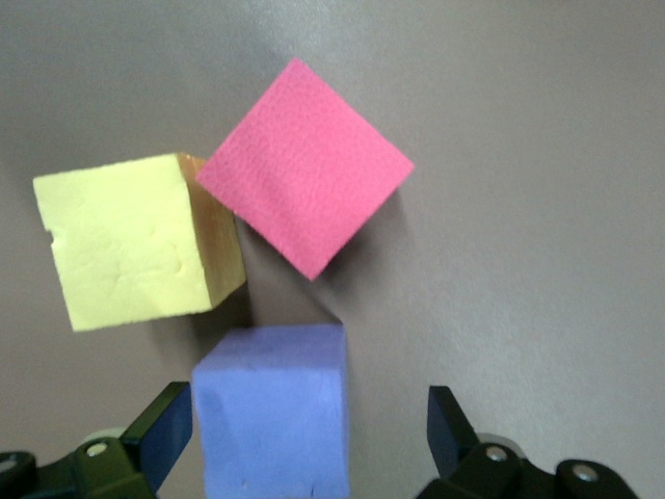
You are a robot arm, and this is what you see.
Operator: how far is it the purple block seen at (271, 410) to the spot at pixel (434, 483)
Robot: around 3.7 in
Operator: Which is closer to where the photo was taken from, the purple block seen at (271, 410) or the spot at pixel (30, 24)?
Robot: the purple block seen at (271, 410)
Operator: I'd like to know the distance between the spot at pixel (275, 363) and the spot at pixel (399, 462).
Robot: around 4.5 in
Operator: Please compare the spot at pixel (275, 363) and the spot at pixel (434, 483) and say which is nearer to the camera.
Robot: the spot at pixel (434, 483)
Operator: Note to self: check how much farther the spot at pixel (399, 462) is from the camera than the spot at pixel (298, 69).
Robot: around 3.4 in
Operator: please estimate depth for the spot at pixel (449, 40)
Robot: around 7.8 in
